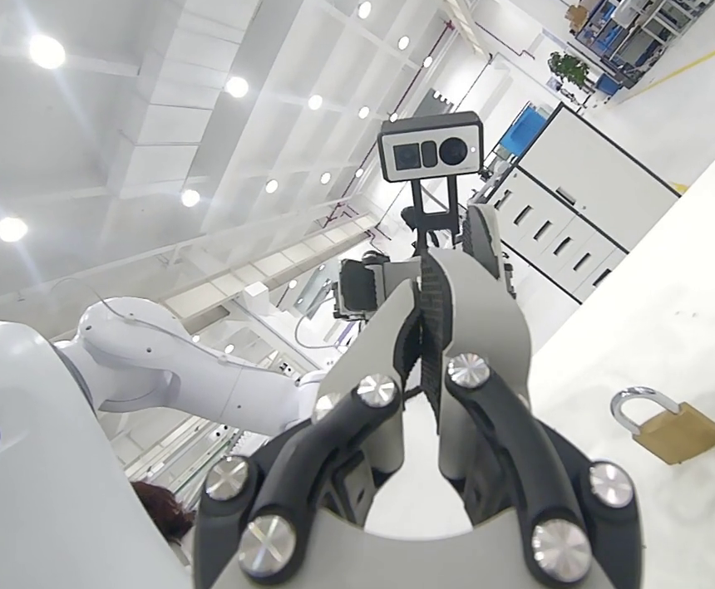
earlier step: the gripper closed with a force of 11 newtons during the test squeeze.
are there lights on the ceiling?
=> yes, there are several round lights shining up there.
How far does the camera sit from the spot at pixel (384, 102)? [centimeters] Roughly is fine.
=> Looks like 649 cm.
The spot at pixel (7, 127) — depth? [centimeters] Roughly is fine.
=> It's 306 cm away.
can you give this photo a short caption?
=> a robot gripper's view of a bright white workspace with another robot arm nearby.
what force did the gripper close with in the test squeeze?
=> it closed with a force of 11 newtons.
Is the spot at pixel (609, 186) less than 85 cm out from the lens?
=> No
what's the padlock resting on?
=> a white tabletop
